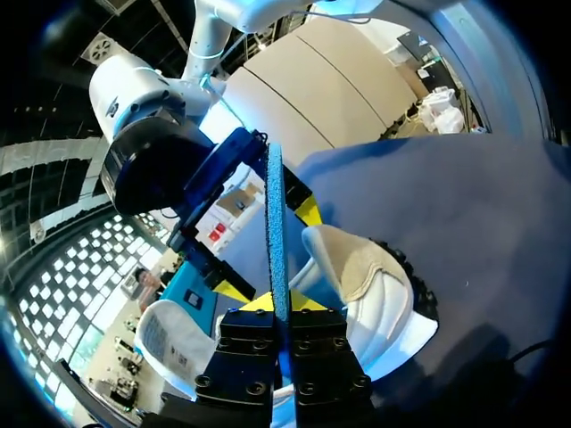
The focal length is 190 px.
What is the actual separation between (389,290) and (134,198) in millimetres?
156

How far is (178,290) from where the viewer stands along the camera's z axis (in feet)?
1.40

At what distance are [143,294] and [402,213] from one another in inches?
133.04

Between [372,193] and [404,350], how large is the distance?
25.9 cm

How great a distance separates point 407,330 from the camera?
0.09 meters

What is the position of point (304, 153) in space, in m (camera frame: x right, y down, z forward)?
(0.234, -0.733, 2.044)

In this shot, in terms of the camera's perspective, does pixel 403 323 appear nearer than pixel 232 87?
Yes

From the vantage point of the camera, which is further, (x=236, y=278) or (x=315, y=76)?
(x=315, y=76)

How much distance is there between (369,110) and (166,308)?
8.485 feet

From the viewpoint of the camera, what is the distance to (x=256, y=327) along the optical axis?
0.231 feet

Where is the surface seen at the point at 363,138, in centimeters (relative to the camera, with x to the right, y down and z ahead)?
(98.9, -99.3, 205.0)

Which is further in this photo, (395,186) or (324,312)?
(395,186)

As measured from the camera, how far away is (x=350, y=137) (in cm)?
203.1

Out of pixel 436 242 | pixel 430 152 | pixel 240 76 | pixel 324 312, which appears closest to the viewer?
pixel 324 312

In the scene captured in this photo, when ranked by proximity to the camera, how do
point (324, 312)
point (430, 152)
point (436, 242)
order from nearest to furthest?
point (324, 312)
point (436, 242)
point (430, 152)

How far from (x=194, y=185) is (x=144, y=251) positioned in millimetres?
7046

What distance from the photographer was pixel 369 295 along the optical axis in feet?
0.26

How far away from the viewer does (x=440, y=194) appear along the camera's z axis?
0.17 m

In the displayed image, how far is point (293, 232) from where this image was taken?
440 millimetres

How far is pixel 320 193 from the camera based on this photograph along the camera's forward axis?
18.95 inches

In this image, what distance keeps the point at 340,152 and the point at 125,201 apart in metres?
0.61

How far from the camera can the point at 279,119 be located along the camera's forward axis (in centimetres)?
187.4

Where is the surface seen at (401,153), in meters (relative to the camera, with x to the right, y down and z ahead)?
(0.223, -0.123, 0.292)
